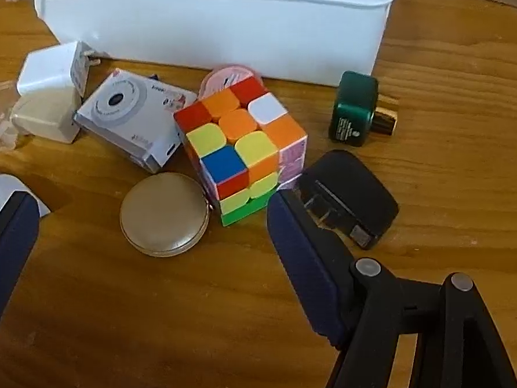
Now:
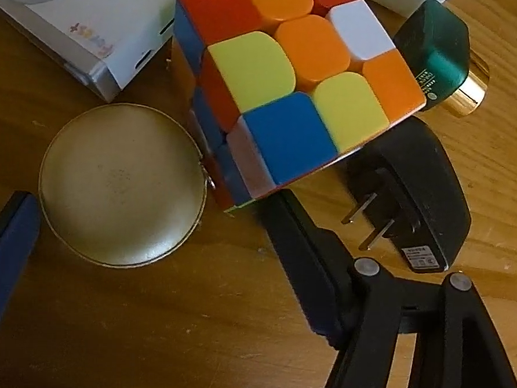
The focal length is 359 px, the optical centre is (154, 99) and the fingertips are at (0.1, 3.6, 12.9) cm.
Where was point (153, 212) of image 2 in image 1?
[178, 226]
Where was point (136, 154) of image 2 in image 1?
[168, 198]
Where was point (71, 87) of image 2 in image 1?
[135, 170]
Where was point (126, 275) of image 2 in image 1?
[168, 264]
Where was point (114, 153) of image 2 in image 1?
[157, 197]
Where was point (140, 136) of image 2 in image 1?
[170, 188]
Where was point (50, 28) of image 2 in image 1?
[121, 139]
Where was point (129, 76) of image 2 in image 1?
[165, 158]
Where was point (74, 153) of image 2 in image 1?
[135, 203]
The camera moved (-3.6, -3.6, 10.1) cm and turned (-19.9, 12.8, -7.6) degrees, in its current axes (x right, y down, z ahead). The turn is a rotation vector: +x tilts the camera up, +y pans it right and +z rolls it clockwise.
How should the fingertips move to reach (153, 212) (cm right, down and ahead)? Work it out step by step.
Match in image 1: (178, 226)
Lens distortion: small
Without the rotation = (178, 226) rotated by (19.9, -12.8, 7.6) degrees = (89, 94)
Parallax in y = 94 - 212 = -118 px
Pixels from centre = 94 - 99 = -5 px
Depth = (focal length * move down - pixels from centre * move ahead) / parallax = (359 * (-3.6) - (-5) * 10.1) / (-118) = (-1292.4 - (-50.5)) / (-118) = -1241.9 / (-118) = 10.5 cm
Right of the camera = (x - centre x) * depth / focal length = (153 - 154) * 10.5 / 359 = 0.0 cm
Down from the camera = (y - centre y) * depth / focal length = (212 - 99) * 10.5 / 359 = 3.3 cm
Offset = (right, down, depth) - fingertips = (0.0, 3.3, 10.5) - (0.1, 3.6, 12.9) = (-0.1, -0.3, -2.4) cm
Between the fingers? yes
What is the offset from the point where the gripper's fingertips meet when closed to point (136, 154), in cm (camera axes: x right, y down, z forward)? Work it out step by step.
Match in image 1: (168, 198)
Lens distortion: small
Without the rotation = (168, 198) rotated by (19.9, -12.8, 7.6) degrees = (82, 67)
Parallax in y = 67 - 154 = -87 px
Pixels from centre = 67 - 99 = -32 px
Depth = (focal length * move down - pixels from centre * move ahead) / parallax = (359 * (-3.6) - (-32) * 10.1) / (-87) = (-1292.4 - (-323.2)) / (-87) = -969.2 / (-87) = 11.1 cm
Right of the camera = (x - centre x) * depth / focal length = (136 - 154) * 11.1 / 359 = -0.6 cm
Down from the camera = (y - centre y) * depth / focal length = (154 - 99) * 11.1 / 359 = 1.7 cm
Offset = (right, down, depth) - fingertips = (-0.6, 1.7, 11.1) - (0.1, 3.6, 12.9) = (-0.7, -1.9, -1.8) cm
Between the fingers? no
